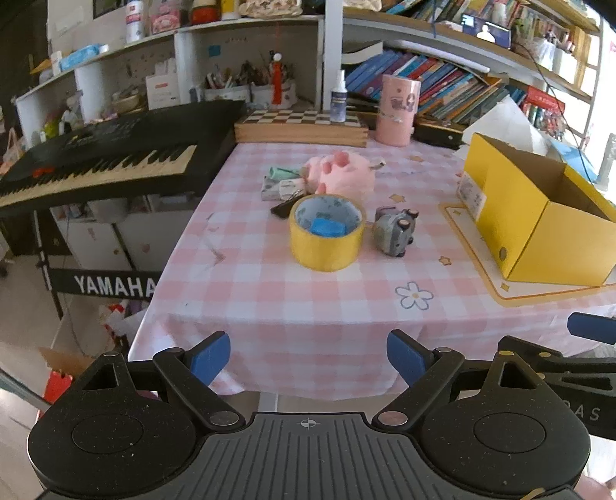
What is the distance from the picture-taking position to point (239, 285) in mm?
276

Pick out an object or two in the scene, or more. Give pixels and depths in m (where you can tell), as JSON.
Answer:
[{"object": "desk", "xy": [270, 300], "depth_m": 0.264}, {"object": "yellow tape roll", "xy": [326, 231]}, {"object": "pink plush", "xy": [341, 175], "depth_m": 0.335}, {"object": "grey toy car", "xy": [395, 231], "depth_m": 0.289}]

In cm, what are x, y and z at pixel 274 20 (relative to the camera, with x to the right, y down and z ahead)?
(-9.6, -64.9, 55.3)

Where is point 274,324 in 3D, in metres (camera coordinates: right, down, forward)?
(-0.032, 0.052, 0.250)

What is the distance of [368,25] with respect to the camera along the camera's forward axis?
1.879ft

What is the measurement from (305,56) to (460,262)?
0.809 m

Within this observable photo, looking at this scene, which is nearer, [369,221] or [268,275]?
[268,275]

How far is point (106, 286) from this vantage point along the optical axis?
791mm

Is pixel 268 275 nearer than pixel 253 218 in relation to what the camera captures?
Yes

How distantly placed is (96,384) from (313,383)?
11.47 inches

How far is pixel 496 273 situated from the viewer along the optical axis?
29.8 cm

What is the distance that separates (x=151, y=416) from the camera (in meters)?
0.055

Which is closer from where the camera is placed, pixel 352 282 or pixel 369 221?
pixel 352 282

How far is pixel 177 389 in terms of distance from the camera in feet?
0.228

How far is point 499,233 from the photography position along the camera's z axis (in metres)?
0.307

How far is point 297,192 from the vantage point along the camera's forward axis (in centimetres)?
37.0

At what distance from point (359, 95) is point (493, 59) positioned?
0.477 metres

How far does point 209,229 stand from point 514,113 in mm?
879
